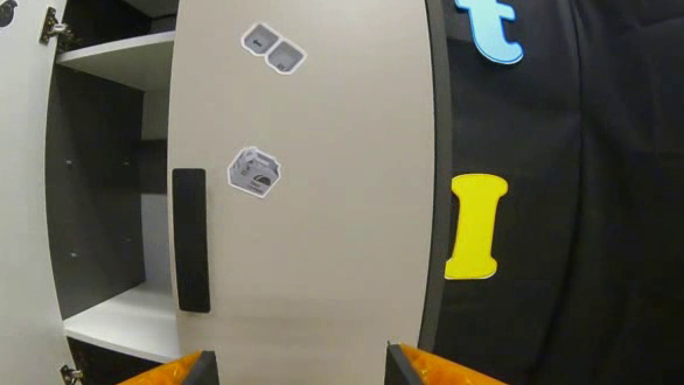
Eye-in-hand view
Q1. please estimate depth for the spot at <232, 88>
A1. 338 mm

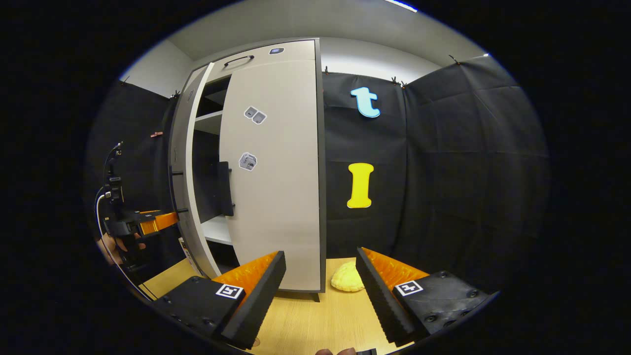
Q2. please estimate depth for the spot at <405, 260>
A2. 881 mm

